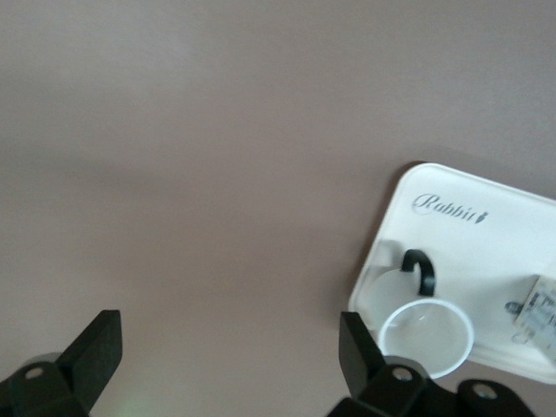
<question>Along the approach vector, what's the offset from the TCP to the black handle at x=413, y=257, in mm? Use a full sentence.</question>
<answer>The axial distance from the jaws to the black handle at x=413, y=257 is 241 mm.</answer>
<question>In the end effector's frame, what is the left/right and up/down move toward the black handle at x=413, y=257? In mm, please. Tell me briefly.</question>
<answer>You'd move 186 mm right and 31 mm down.</answer>
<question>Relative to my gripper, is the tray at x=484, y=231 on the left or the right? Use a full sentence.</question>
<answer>Horizontally, the tray at x=484, y=231 is offset from the gripper to the right.</answer>
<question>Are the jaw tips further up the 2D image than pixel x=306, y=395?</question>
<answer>Yes.</answer>
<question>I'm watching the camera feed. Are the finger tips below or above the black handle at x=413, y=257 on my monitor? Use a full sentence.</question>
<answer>In the shot, the finger tips are below the black handle at x=413, y=257.</answer>
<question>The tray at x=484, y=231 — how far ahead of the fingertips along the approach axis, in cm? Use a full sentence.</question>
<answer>The fingertips would draw level with the tray at x=484, y=231 after a forward move of 27.2 cm.</answer>
